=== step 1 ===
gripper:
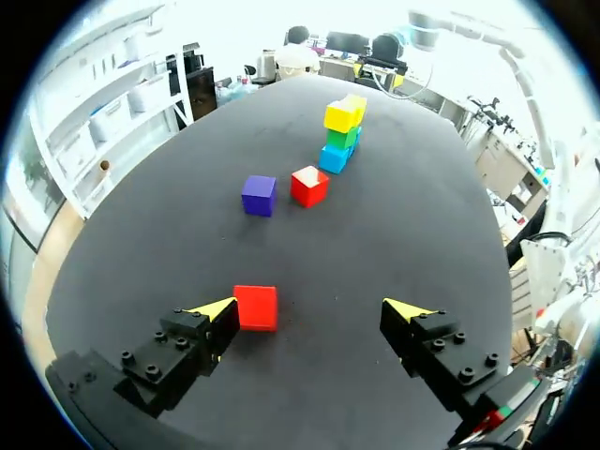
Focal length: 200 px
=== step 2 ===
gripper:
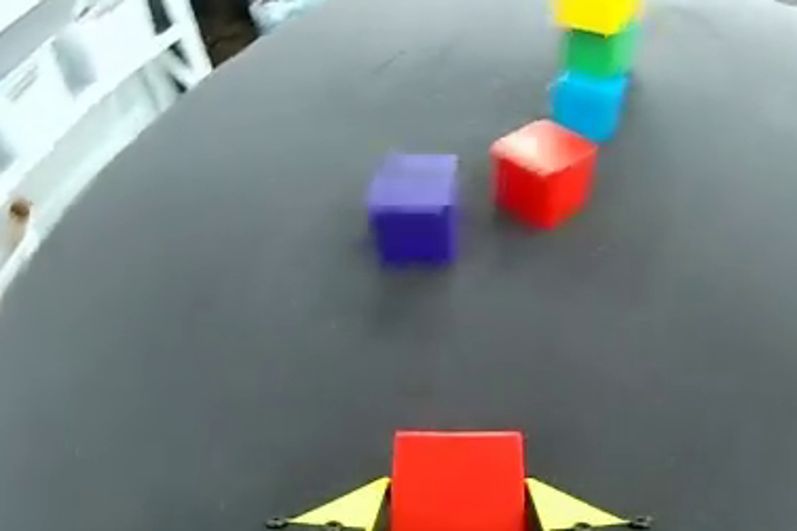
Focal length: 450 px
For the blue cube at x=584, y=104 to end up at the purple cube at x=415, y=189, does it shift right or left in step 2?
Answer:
Left.
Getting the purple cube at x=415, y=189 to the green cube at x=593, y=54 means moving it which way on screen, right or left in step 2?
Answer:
Right.
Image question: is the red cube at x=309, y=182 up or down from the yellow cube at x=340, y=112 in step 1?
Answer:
Down.
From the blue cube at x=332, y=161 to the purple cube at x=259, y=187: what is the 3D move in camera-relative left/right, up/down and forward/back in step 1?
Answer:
0.081 m to the left, 0.048 m down, 0.058 m back.
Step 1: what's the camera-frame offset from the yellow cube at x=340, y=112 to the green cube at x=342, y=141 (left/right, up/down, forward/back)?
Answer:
0.006 m to the right, 0.023 m down, 0.033 m forward.
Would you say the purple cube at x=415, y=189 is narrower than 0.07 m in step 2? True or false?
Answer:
True.
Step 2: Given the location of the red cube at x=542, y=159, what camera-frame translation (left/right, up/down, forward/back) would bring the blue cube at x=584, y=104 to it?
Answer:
0.032 m to the left, 0.047 m down, 0.039 m back.
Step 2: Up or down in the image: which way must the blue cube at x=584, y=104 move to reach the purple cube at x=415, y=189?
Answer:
Down.
